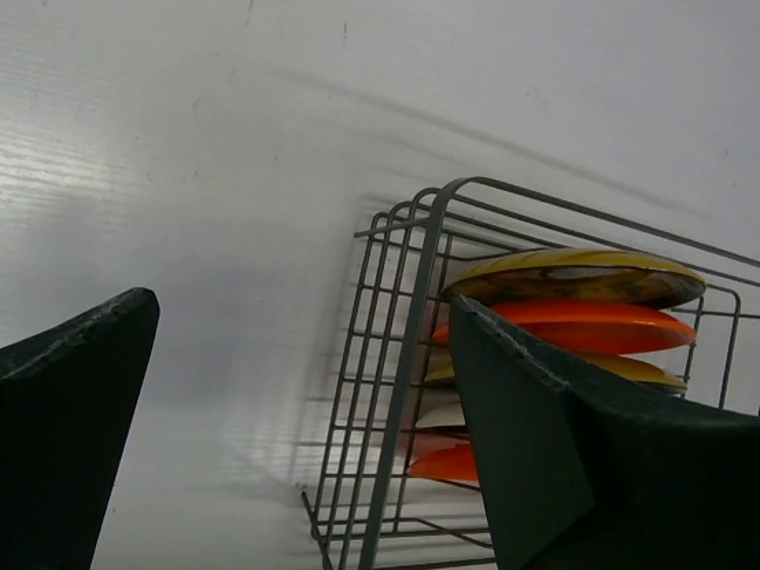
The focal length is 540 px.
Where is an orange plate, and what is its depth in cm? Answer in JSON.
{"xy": [582, 326], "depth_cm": 27.9}
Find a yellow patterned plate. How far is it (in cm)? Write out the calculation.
Location: (609, 275)
Opposite edges: (462, 275), (704, 280)
Size in pixels = sqrt((704 - 462)**2 + (280 - 275)**2) = 242 px
Real size ~ 13.1 cm
Depth = focal length * real size / size in pixels = 540 * 13.1 / 242 = 29.2 cm
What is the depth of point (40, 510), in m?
0.09
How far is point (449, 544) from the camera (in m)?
0.41
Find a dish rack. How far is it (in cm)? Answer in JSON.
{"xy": [377, 518], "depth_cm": 24.4}
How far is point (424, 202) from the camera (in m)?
0.38
